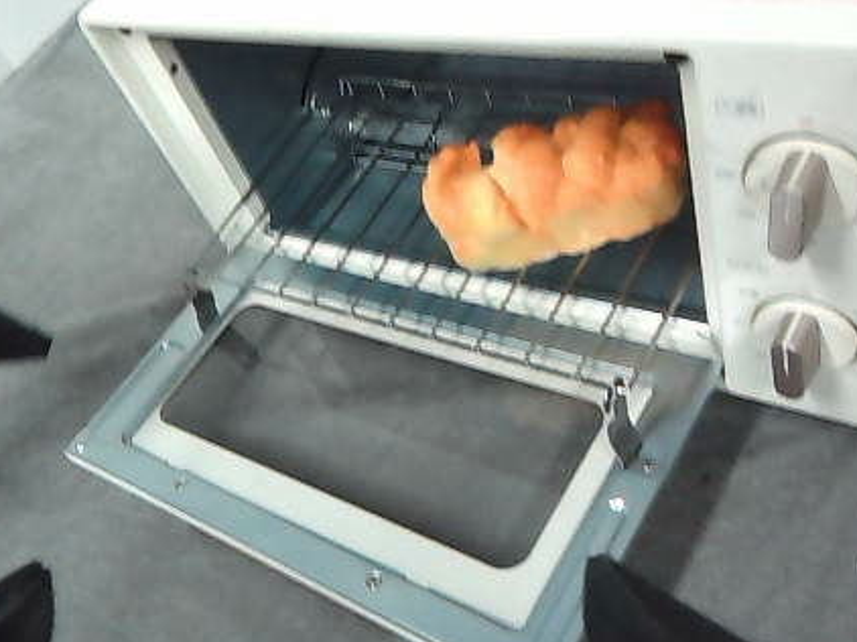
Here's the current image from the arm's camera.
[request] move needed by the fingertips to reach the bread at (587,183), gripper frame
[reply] That's 10.7 centimeters to the right, 0.9 centimeters up and 26.1 centimeters forward.
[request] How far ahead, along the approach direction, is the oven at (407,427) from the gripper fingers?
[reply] About 33.0 centimeters, forward only.
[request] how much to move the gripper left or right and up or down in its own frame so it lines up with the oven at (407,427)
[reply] Aligning the claw with the oven at (407,427) in gripper coordinates takes 4.7 centimeters to the right and 13.0 centimeters down.
